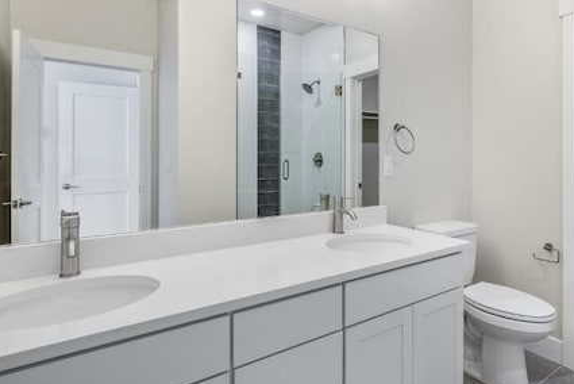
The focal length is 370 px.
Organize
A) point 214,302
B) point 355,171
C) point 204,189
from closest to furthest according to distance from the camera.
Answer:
1. point 214,302
2. point 204,189
3. point 355,171

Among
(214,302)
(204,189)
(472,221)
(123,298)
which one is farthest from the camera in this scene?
(472,221)

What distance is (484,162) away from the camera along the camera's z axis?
2.30 metres

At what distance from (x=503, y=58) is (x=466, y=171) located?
0.77 meters

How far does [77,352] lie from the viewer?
850 millimetres

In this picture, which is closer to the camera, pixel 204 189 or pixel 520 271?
pixel 204 189

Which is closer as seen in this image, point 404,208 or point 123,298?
point 123,298

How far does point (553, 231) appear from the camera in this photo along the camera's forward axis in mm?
1963

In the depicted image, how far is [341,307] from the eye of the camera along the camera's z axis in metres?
1.19

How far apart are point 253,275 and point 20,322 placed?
0.60 m

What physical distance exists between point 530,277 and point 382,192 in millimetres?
1099

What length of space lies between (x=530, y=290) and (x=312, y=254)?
5.26ft

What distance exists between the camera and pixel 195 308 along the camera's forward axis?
95 cm

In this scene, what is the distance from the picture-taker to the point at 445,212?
2245mm

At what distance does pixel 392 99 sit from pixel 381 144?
0.88 feet

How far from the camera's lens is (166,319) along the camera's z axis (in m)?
0.92

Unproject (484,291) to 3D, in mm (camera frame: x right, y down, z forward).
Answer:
(1092, 546, 1940)

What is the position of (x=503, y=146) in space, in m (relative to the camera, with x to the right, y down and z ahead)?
(1.40, -0.29, 2.18)

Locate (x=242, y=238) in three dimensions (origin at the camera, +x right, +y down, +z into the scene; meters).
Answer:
(-0.17, 0.18, 1.58)

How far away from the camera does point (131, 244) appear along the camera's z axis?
137 centimetres

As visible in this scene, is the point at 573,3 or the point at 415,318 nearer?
the point at 415,318

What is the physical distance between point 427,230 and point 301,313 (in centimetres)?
117

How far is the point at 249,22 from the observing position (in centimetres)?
157
